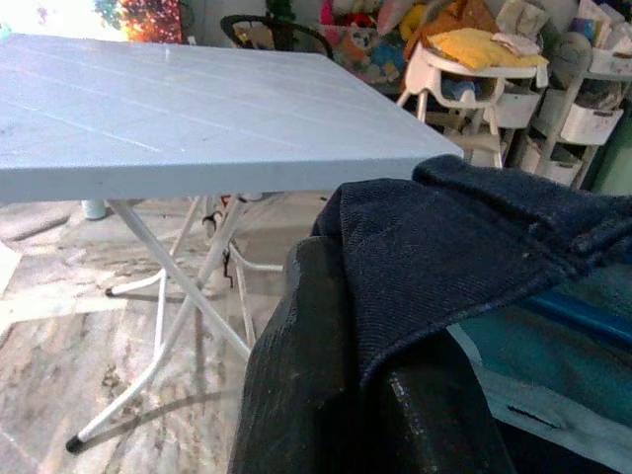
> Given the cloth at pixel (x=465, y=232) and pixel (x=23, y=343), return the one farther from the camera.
pixel (x=23, y=343)
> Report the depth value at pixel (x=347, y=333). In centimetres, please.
6.1
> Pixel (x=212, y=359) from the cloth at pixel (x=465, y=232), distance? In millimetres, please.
1113
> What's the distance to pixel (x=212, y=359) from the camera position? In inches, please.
42.6
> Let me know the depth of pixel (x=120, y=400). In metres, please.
0.887
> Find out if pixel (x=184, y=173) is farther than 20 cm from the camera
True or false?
True
